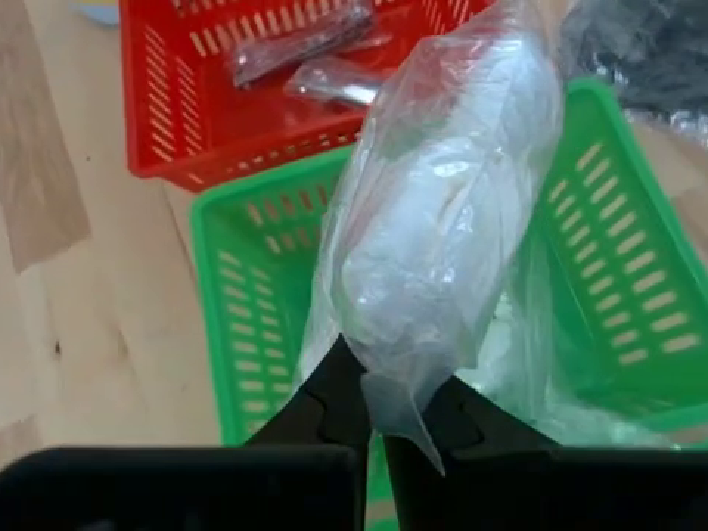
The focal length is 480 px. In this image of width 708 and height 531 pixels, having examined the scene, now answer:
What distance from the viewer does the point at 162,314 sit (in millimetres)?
223

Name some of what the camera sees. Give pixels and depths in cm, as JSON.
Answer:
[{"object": "green bin", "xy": [660, 280], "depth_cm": 15.5}, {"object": "white packet", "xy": [438, 244], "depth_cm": 8.7}]

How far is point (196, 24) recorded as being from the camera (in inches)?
9.51

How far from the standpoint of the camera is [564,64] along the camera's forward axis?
0.23m

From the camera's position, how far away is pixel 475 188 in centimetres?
9.2

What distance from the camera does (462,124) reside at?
0.10m

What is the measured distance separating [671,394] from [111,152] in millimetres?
275

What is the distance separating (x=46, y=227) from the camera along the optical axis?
24.6cm

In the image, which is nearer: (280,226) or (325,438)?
(325,438)

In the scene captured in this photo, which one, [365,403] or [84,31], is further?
[84,31]

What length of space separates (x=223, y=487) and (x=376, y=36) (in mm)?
255

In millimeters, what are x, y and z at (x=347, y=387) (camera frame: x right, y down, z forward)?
(-1, 19, 77)

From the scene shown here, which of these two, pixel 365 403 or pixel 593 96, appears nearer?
pixel 365 403

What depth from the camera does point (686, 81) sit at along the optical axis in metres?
0.22

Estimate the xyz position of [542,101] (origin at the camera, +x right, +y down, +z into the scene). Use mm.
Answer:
(39, -34, 102)

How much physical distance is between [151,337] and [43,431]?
0.07 metres

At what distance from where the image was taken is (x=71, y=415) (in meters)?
0.21

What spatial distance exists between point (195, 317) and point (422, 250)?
0.16 m
